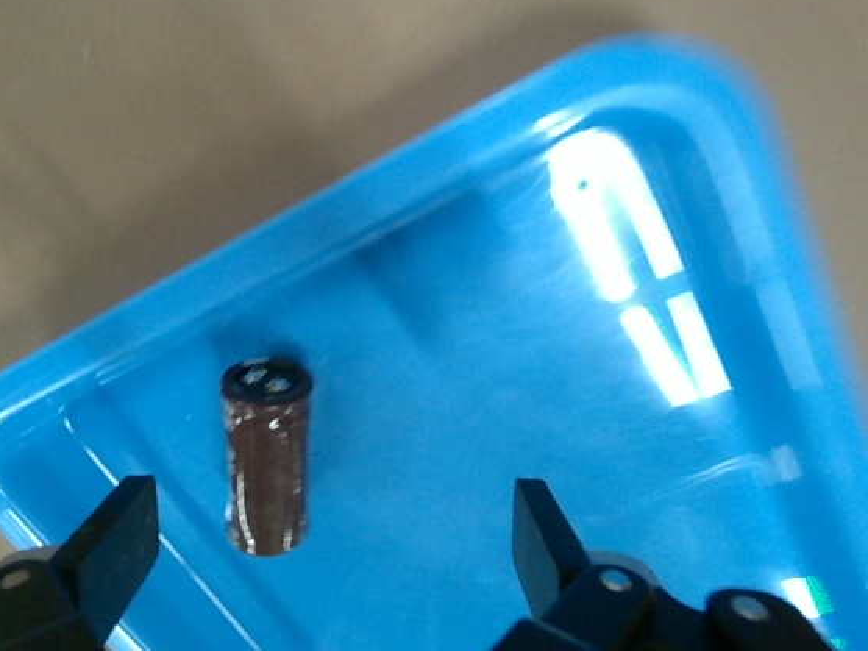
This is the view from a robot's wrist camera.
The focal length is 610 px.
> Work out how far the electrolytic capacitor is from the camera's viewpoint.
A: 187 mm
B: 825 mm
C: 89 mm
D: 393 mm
A
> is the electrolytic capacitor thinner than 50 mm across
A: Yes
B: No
A
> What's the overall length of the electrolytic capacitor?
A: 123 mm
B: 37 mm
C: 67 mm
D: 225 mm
C
